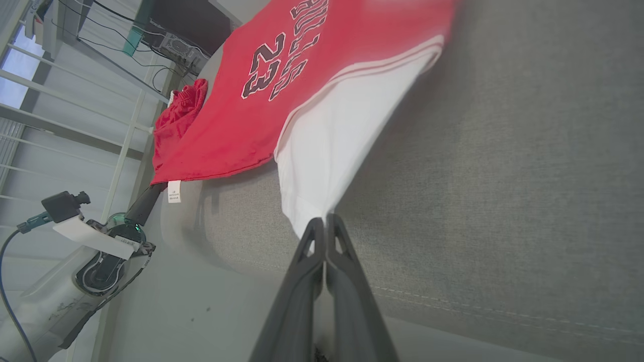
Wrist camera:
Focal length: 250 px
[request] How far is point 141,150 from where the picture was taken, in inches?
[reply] 71.6in.
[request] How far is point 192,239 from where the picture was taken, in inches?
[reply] 15.7in.
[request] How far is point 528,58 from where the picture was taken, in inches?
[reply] 5.6in.
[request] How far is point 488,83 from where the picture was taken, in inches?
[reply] 6.0in.
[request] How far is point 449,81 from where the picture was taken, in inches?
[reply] 6.6in.
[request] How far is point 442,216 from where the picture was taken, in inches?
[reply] 6.2in.
